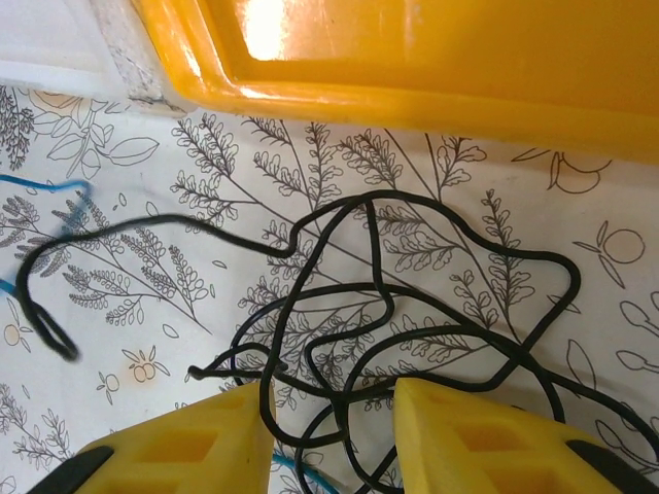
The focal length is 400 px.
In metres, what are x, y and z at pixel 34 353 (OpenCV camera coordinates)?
(-0.107, 0.038, 0.143)

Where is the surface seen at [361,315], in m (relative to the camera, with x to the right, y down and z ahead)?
(0.007, 0.017, 0.098)

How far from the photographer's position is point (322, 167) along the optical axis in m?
0.102

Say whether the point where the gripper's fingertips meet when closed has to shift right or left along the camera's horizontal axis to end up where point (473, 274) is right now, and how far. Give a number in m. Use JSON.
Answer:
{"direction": "right", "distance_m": 0.030}

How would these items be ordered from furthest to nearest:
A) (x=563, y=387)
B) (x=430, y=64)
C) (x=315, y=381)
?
(x=315, y=381)
(x=563, y=387)
(x=430, y=64)

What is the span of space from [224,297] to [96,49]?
65 mm

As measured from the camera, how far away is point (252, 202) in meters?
0.109

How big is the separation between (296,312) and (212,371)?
0.106 ft

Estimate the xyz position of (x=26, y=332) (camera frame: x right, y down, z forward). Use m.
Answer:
(-0.111, 0.031, 0.144)

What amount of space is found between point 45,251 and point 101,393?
5.4 centimetres

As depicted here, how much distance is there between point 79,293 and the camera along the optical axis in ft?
0.440

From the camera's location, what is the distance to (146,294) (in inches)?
4.85

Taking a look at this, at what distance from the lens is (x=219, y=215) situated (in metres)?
0.113

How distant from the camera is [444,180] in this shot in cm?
9.1

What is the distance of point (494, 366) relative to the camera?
0.287ft

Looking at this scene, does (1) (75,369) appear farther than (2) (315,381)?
Yes

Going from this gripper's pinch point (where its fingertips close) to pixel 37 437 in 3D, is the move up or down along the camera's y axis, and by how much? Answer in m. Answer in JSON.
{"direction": "down", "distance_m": 0.033}

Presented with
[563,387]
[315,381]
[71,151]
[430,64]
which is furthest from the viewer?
[71,151]

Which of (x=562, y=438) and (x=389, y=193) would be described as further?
(x=389, y=193)

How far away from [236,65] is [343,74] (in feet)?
0.061

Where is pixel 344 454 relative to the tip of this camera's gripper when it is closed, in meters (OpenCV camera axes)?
(0.002, 0.017, 0.007)

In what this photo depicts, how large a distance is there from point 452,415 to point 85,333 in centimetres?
12.1

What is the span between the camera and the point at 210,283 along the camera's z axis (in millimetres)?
115

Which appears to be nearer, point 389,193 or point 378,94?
point 378,94

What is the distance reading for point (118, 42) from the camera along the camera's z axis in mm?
71

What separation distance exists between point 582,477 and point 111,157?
0.142 m

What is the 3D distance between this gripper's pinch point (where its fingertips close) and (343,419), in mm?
10
